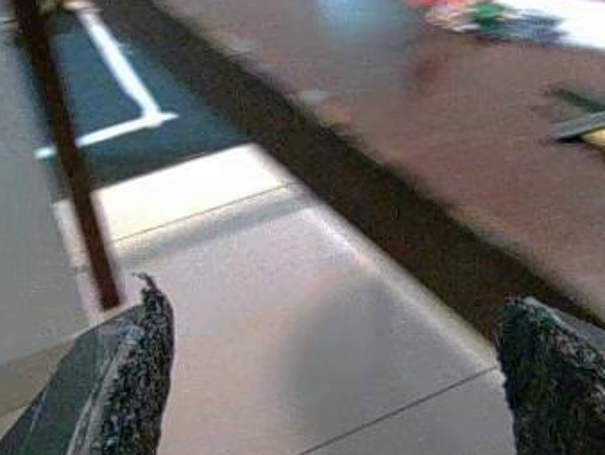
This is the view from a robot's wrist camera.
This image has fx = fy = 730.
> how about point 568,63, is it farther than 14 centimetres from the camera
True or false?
true
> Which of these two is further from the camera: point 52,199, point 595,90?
point 52,199
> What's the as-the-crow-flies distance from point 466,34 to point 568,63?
about 4.5 centimetres
